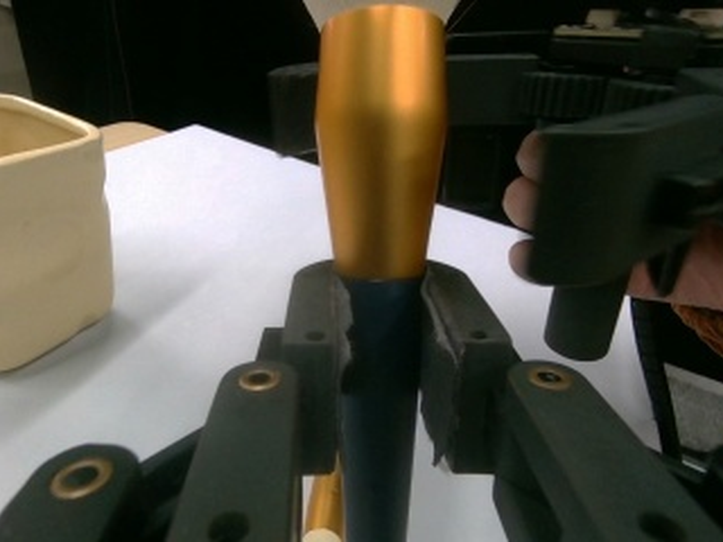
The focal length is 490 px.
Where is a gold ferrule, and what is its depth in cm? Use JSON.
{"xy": [380, 86], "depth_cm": 7.3}
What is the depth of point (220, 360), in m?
0.272
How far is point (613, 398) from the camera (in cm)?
30.4
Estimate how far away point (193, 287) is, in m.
0.322
